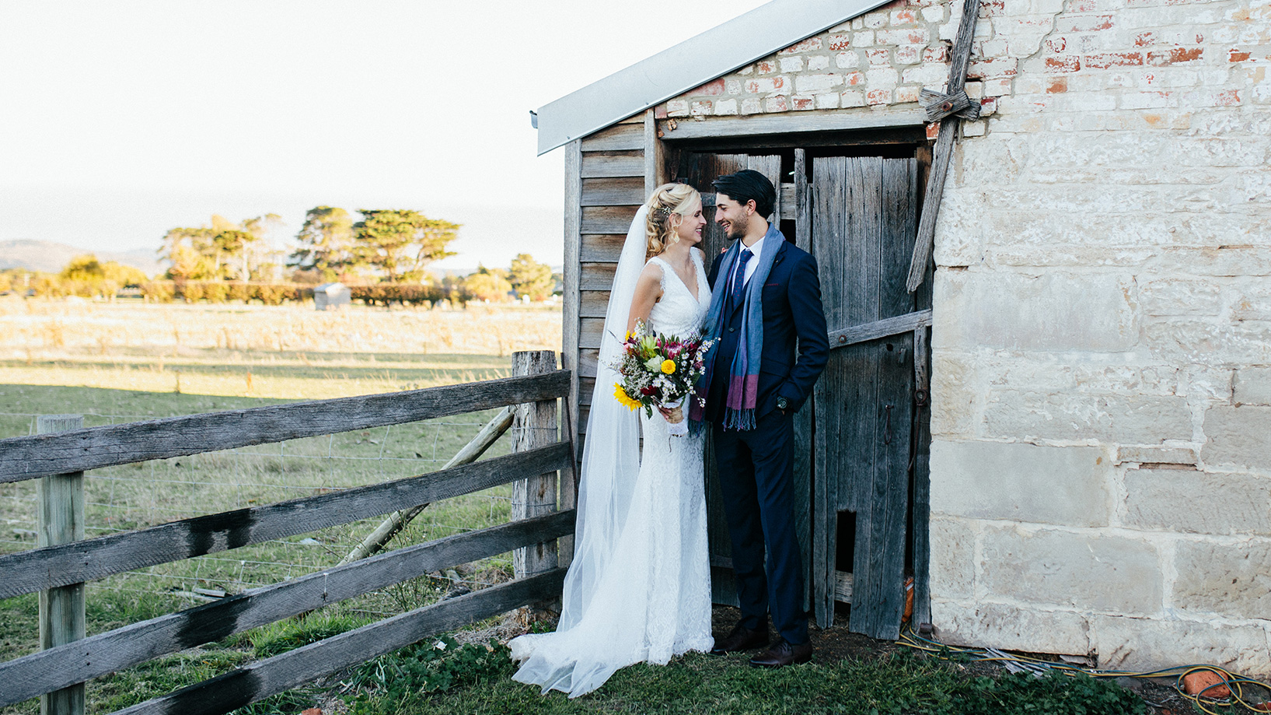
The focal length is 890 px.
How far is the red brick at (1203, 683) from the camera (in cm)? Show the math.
Opposite edges: (1181, 684), (1229, 684)
Real span: about 21.1 cm
Span in the image = 1229 - 1181 = 48 px
Distance = focal length * real span / span in the image = 890 * 21.1 / 48 = 391.2 cm
